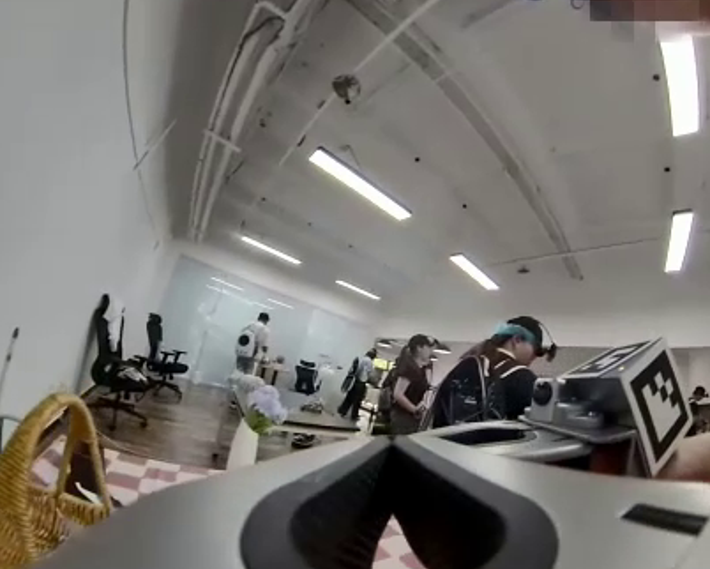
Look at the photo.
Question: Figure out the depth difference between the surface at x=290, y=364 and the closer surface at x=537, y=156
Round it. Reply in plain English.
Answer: It's 3.1 m deeper.

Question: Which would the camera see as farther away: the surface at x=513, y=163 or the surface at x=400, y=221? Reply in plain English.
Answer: The surface at x=400, y=221 is the farther one.

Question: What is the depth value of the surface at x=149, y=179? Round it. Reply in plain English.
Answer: The camera is 2.1 m from the surface at x=149, y=179.

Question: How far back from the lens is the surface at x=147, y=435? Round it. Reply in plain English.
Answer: It's 1.9 m away.

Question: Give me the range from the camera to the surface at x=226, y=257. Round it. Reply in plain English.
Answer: I'd say 5.1 m.

